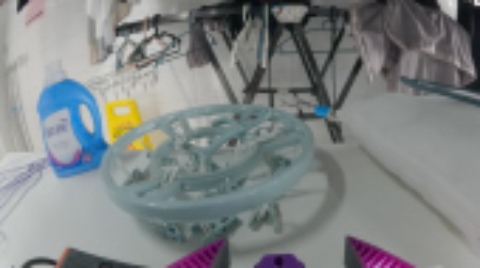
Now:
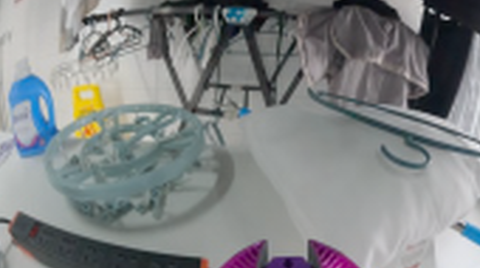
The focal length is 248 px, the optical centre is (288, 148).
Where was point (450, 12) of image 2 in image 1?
out of view
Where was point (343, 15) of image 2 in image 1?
[391, 7]
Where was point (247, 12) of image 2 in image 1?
[297, 9]
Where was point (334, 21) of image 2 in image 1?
[385, 13]
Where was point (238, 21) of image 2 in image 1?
[289, 19]
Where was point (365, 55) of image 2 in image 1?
[420, 45]
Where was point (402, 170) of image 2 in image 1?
out of view
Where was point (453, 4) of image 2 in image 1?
out of view
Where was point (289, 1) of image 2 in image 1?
out of view
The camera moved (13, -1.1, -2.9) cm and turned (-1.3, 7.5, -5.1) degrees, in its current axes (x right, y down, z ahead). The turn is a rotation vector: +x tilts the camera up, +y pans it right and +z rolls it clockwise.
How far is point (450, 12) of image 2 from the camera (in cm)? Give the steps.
Match in image 1: out of view, so can't triangulate
Depth by eye ≈ 74.1 cm
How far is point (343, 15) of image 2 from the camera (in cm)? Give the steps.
Match in image 1: (391, 7)
Lens distortion: too large to triangulate
Depth by eye ≈ 84.3 cm
